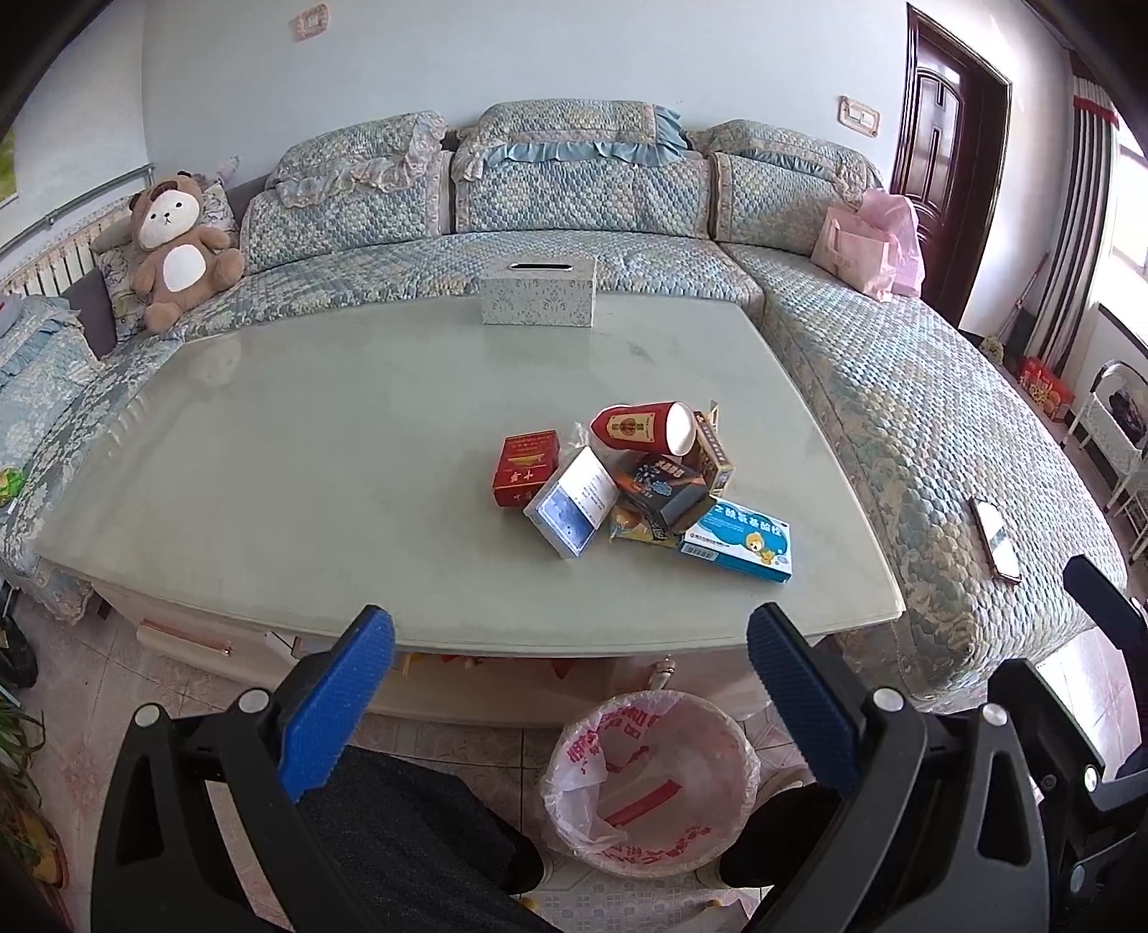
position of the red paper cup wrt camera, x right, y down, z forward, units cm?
(8.6, -5.1, 38.6)
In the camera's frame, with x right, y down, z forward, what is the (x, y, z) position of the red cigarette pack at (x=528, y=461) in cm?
(-3.8, -1.9, 41.2)
